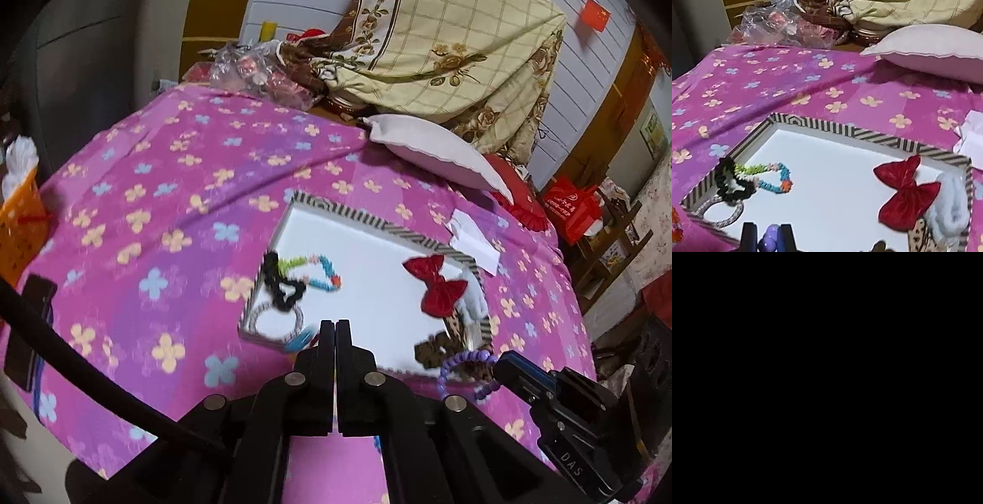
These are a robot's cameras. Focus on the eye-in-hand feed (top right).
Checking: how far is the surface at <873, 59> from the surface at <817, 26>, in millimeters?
Around 331 millimeters.
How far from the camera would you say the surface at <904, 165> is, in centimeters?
Around 33 centimeters.
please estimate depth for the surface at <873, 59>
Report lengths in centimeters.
Around 71 centimeters.
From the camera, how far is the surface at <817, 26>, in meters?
Around 0.93 meters.
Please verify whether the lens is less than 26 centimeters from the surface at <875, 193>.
No.
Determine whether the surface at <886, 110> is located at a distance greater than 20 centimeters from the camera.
Yes.
